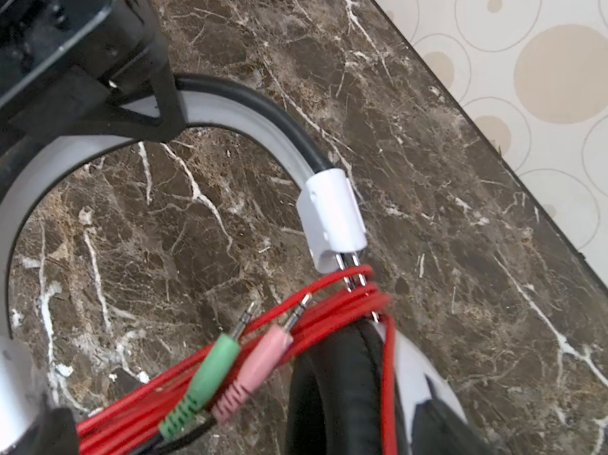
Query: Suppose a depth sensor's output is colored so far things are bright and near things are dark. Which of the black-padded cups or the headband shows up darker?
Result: The black-padded cups.
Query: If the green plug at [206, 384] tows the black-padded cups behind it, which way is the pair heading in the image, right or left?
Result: Left.
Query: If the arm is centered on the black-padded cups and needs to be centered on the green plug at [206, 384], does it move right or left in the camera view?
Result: Left.
